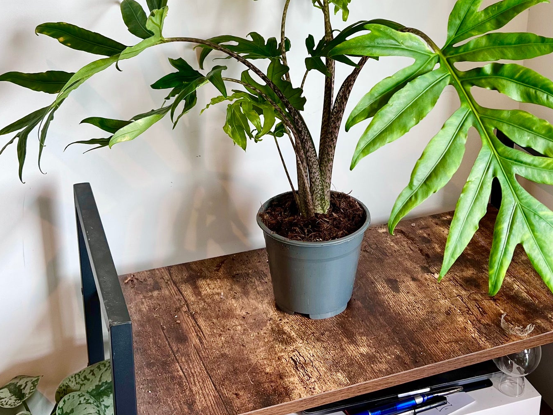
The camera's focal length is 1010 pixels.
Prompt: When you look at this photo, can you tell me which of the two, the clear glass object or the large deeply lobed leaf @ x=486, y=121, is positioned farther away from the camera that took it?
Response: clear glass object

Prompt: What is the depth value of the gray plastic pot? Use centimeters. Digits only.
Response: 120

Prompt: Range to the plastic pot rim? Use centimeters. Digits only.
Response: 118

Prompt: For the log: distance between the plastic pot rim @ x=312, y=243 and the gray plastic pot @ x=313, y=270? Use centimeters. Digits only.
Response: 4

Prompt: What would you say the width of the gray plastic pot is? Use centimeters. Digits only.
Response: 15

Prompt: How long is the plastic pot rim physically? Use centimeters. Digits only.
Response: 13

